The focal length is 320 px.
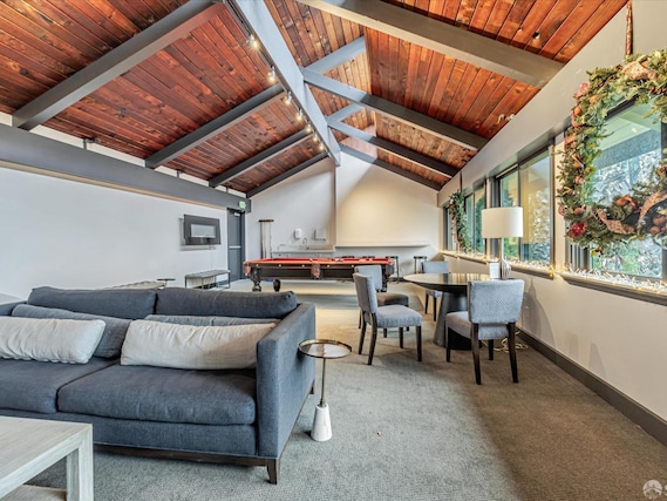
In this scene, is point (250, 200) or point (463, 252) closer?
point (463, 252)

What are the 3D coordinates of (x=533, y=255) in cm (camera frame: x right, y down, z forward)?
(242, 6, 378)

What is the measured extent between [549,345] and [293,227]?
7821 millimetres

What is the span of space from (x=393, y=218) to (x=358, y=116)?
9.89 feet

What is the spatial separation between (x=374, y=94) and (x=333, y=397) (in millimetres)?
4650

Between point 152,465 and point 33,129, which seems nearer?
point 152,465

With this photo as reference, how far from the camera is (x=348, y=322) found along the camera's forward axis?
4674mm

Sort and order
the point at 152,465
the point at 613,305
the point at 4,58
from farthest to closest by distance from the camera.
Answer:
1. the point at 4,58
2. the point at 613,305
3. the point at 152,465

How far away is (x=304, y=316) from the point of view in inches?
84.2

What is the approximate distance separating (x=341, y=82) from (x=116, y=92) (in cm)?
320

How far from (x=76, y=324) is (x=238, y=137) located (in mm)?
5438

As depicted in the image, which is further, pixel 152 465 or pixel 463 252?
pixel 463 252

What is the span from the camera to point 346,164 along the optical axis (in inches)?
371

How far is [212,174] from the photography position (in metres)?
8.06

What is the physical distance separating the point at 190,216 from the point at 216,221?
4.14ft

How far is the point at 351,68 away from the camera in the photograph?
517 centimetres

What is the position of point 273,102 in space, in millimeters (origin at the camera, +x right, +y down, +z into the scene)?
(-1085, -2704, 5947)

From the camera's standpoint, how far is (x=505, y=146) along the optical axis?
3.97 metres

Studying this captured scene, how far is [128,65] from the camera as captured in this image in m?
3.56

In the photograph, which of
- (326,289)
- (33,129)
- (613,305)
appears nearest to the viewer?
(613,305)

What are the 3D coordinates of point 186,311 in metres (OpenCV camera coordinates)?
(-1.04, 0.43, 2.34)

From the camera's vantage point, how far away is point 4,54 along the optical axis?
3.16 meters

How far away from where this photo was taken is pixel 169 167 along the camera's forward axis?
6.82 m
